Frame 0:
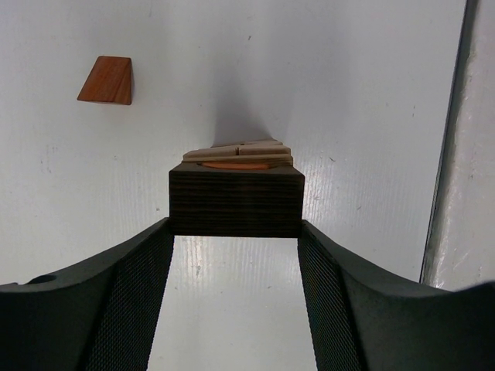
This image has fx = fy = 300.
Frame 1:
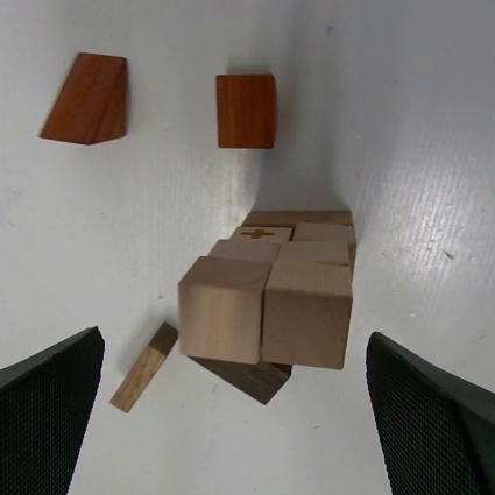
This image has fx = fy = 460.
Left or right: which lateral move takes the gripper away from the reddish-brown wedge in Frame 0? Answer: right
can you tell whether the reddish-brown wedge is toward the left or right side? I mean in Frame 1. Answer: left
